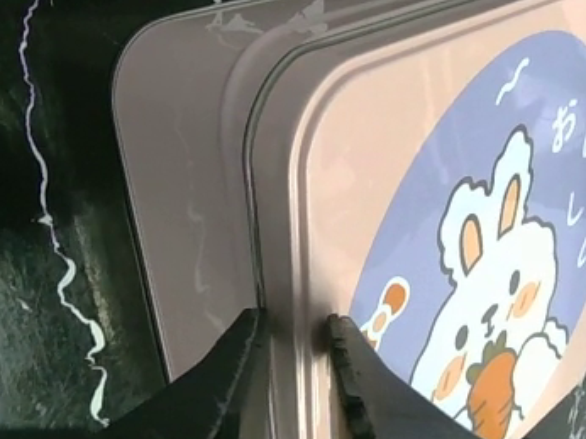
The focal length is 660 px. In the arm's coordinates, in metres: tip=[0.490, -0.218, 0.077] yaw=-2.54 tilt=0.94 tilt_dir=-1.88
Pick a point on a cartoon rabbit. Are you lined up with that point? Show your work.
Cartoon rabbit: pixel (495, 344)
Going straight down, the gripper lands at: (198, 281)
Offset right in the picture ≈ 0.087 m
Offset up in the picture ≈ -0.038 m
Picture right, in the arm's axes = (cos(yaw), sin(yaw)) = (cos(-2.54), sin(-2.54)) = (-0.824, -0.566)
Picture up, in the arm's axes = (-sin(yaw), cos(yaw)) = (0.566, -0.824)
Move = offset right * picture right + offset up * picture up = 0.087 * (-0.824, -0.566) + (-0.038) * (0.566, -0.824) = (-0.093, -0.018) m
New position = tip + move = (0.490, -0.218) + (-0.093, -0.018) = (0.397, -0.236) m
Distance to move = sqrt((-0.093)^2 + (-0.018)^2) = 0.095 m
Lined up (within 0.02 m)? 0.095 >= 0.02, so no
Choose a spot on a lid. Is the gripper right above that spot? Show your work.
Lid: pixel (434, 156)
Going straight down, the gripper lands at: (198, 281)
Offset right in the picture ≈ 0.039 m
Offset up in the picture ≈ 0.034 m
Picture right, in the arm's axes = (cos(yaw), sin(yaw)) = (cos(-2.54), sin(-2.54)) = (-0.824, -0.566)
Picture up, in the arm's axes = (-sin(yaw), cos(yaw)) = (0.566, -0.824)
Move = offset right * picture right + offset up * picture up = 0.039 * (-0.824, -0.566) + 0.034 * (0.566, -0.824) = (-0.013, -0.050) m
New position = tip + move = (0.490, -0.218) + (-0.013, -0.050) = (0.477, -0.268) m
Distance to move = sqrt((-0.013)^2 + (-0.050)^2) = 0.052 m
Lined up (within 0.02 m)? 0.052 >= 0.02, so no
